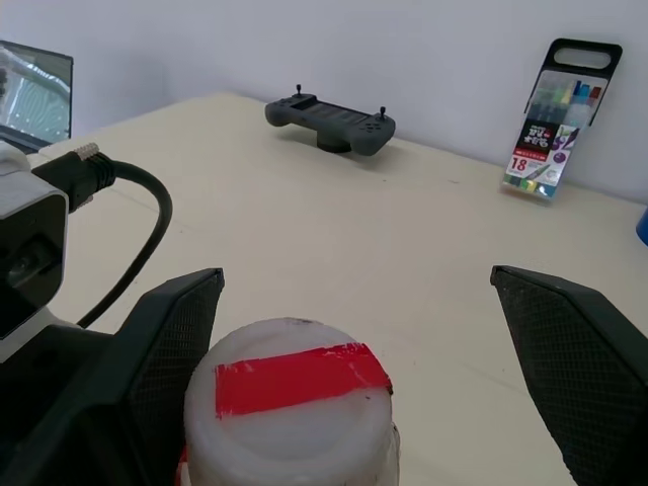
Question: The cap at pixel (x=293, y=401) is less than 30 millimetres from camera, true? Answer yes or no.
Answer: no

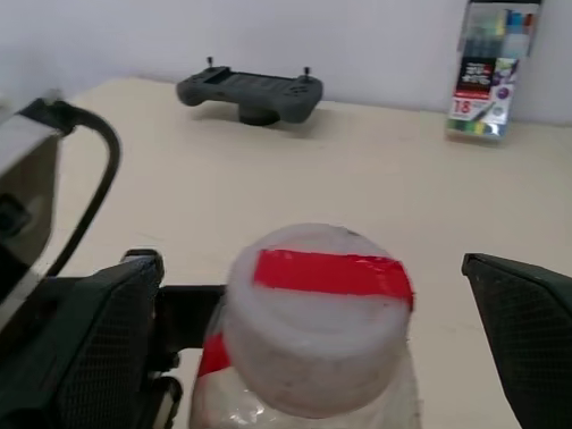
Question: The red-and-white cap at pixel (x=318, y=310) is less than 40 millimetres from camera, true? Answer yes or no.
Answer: no

